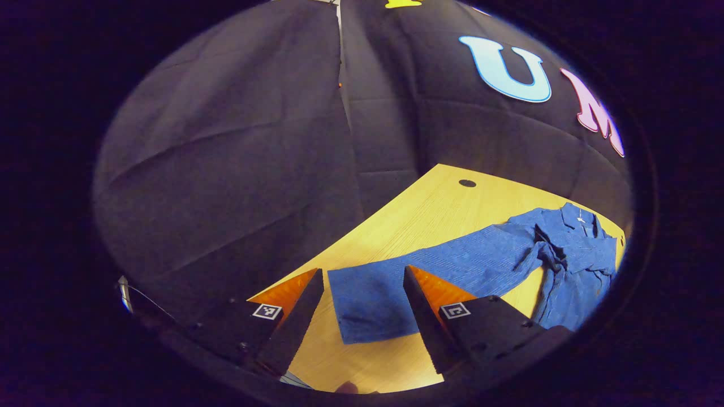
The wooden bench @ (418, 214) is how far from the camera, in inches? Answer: 14.4 in
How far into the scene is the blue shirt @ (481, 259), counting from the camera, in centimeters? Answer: 22.2 cm
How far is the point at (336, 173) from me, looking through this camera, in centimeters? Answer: 72.9 cm
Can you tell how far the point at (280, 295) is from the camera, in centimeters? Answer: 9.5 cm
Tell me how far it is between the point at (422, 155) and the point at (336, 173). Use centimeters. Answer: 36.1 cm
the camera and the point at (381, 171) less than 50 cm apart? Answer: no
